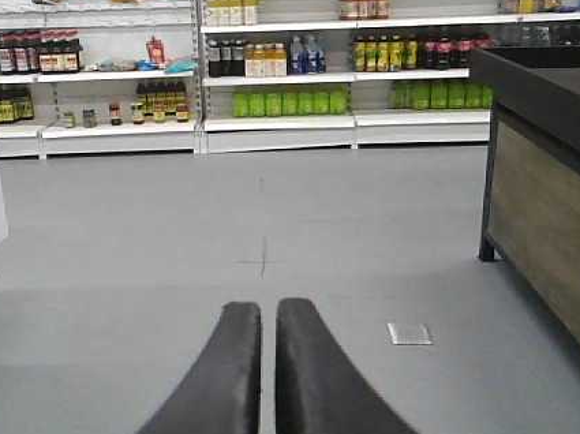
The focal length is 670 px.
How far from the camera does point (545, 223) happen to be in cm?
188.8

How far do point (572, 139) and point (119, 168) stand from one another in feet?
8.707

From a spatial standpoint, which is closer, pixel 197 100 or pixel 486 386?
pixel 486 386

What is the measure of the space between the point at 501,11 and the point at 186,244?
2.517m

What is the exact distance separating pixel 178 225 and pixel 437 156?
5.307 feet

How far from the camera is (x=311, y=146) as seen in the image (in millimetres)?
3931

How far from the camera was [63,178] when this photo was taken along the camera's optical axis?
352.9 centimetres

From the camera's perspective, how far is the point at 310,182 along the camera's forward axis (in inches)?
133.43

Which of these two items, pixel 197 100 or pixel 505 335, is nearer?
pixel 505 335

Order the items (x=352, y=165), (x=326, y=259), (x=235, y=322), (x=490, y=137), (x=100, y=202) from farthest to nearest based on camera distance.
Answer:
1. (x=352, y=165)
2. (x=100, y=202)
3. (x=326, y=259)
4. (x=490, y=137)
5. (x=235, y=322)

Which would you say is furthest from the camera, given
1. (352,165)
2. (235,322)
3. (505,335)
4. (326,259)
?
(352,165)

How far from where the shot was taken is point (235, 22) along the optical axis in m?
3.744

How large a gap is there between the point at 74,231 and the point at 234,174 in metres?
0.984

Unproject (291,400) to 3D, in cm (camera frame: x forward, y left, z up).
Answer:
(9.2, 0.0, -2.5)

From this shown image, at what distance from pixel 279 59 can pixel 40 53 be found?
4.512 ft

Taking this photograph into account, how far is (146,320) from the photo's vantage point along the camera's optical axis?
6.885ft

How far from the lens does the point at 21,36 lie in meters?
3.876

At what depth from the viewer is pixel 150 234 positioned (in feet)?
9.094

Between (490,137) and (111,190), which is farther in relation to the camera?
(111,190)

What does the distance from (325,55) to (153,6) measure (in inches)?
42.40

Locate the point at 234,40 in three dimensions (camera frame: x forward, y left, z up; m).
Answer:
(3.926, 0.332, 1.045)

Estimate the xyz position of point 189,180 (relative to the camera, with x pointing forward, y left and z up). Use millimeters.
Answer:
(3428, 519, 186)

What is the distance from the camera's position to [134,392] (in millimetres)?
1755
